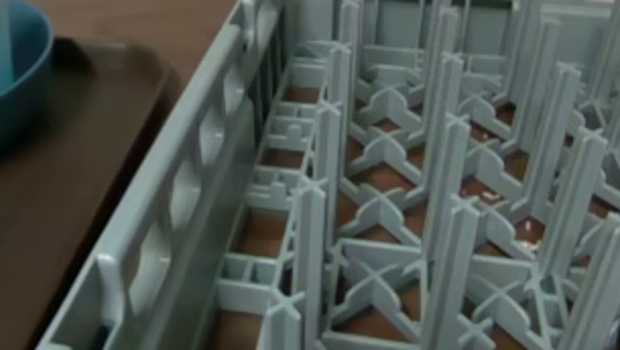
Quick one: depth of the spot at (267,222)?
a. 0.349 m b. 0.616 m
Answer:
a
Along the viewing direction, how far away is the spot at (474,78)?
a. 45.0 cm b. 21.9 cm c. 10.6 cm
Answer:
a
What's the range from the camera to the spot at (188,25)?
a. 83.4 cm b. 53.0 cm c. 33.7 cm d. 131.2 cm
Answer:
b
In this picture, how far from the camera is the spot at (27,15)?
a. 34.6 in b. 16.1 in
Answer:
b
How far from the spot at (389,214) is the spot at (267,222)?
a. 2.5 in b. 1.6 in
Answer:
a
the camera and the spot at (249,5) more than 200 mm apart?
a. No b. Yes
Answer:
b
